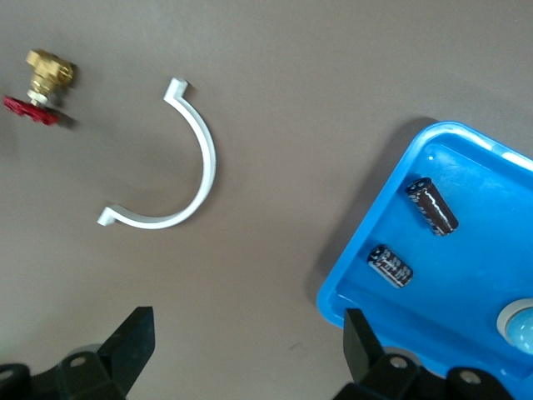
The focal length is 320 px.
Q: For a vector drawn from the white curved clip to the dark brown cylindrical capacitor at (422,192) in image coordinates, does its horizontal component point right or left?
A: right
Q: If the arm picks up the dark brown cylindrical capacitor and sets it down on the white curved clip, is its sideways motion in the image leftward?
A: yes
